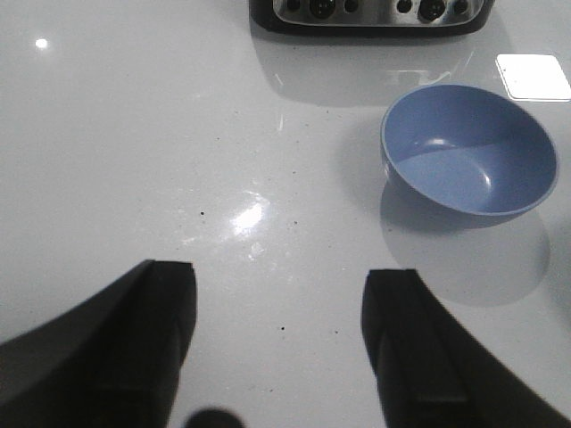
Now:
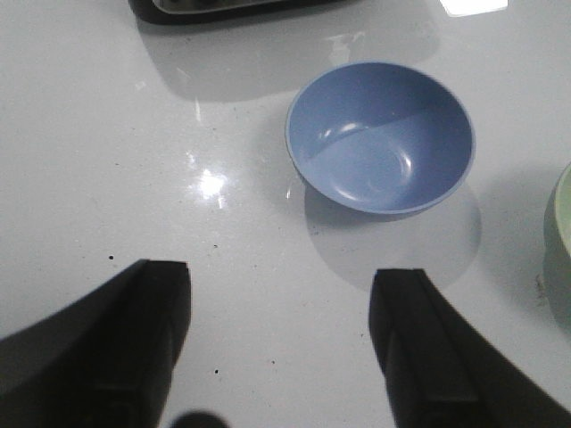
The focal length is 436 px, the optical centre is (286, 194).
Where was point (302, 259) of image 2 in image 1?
[372, 250]
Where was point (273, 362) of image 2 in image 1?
[334, 335]
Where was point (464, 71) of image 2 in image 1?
[547, 117]
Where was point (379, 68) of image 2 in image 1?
[473, 93]
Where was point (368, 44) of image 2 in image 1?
[458, 79]
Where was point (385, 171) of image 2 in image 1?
[462, 189]
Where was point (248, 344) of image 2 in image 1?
[313, 314]
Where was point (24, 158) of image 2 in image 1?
[138, 119]
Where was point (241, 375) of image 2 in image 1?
[303, 340]
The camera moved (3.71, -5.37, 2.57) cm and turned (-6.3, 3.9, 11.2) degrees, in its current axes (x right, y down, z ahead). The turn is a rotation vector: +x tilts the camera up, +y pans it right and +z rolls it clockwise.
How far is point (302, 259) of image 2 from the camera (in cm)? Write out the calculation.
In image 1: (372, 250)
Lens distortion: small
Without the rotation = (372, 250) rotated by (6.3, -3.9, -11.2) degrees = (346, 187)
Shift in y = 187 - 259 = -72 px
Pixels from centre = 187 - 194 = -7 px
Depth = (focal length × move down - pixels from centre × move ahead) / shift = (436 × (-5.37) - (-7) × 2.57) / (-72) = (-2341.32 - (-17.99)) / (-72) = -2323.33 / (-72) = 32.3 cm
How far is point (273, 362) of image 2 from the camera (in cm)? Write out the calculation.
In image 1: (334, 335)
Lens distortion: small
Without the rotation = (334, 335) rotated by (6.3, -3.9, -11.2) degrees = (324, 275)
Shift in y = 275 - 362 = -87 px
Pixels from centre = 275 - 194 = 81 px
Depth = (focal length × move down - pixels from centre × move ahead) / shift = (436 × (-5.37) - 81 × 2.57) / (-87) = (-2341.32 - 208.17) / (-87) = -2549.49 / (-87) = 29.3 cm
